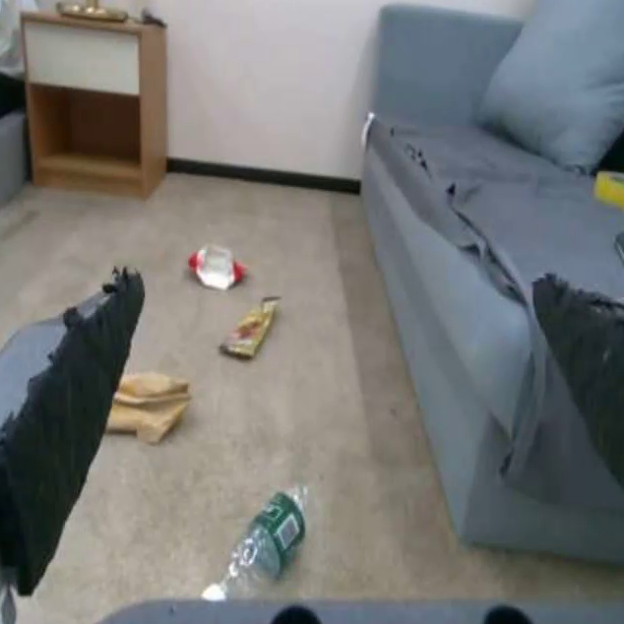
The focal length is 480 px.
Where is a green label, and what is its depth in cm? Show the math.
Pixel: (282, 519)
Endpoints: (270, 537), (304, 520)
Span in the image = sqrt((304 - 270)^2 + (537 - 520)^2) = 38 px
Actual span: about 5.3 cm
Depth = focal length * actual span / span in the image = 480 * 5.3 / 38 = 66.9 cm
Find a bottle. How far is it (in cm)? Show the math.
Pixel: (267, 548)
Endpoints: (244, 535), (288, 565)
Span in the image = sqrt((288 - 244)^2 + (565 - 535)^2) = 53 px
Actual span: about 6.8 cm
Depth = focal length * actual span / span in the image = 480 * 6.8 / 53 = 61.6 cm
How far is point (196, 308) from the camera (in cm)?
116.3
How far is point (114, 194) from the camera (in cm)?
172.2
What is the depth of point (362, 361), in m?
1.060
